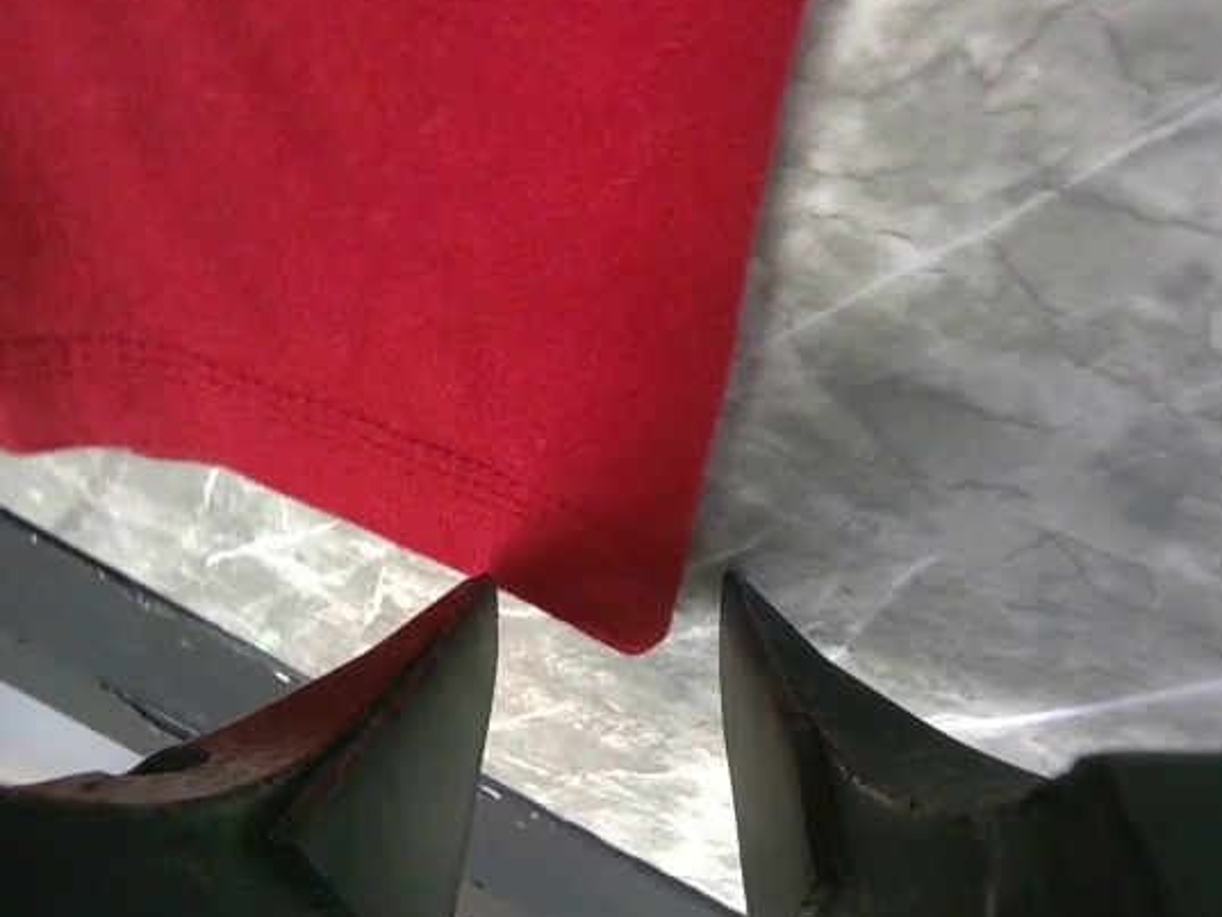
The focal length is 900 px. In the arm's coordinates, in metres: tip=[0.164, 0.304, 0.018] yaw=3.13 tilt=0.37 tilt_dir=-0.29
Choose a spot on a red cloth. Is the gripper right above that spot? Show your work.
Red cloth: at (374, 230)
Going straight down, the gripper lands at: (610, 591)
Gap right in the image ≈ -0.031 m
Gap up in the image ≈ 0.061 m
Image right, in the arm's axes = (cos(yaw), sin(yaw)) = (cos(3.13), sin(3.13)) = (-1.000, 0.012)
Image up, in the arm's axes = (-sin(yaw), cos(yaw)) = (-0.012, -1.000)
Move = gap right × image right + gap up × image up = -0.031 × (-1.000, 0.012) + 0.061 × (-0.012, -1.000) = (0.030, -0.061) m
New position = tip + move = (0.164, 0.304) + (0.030, -0.061) = (0.194, 0.243) m
Length of the move = √(0.030² + (-0.061)²) = 0.068 m
Lined up (within 0.02 m)? 0.068 ≥ 0.02, so no
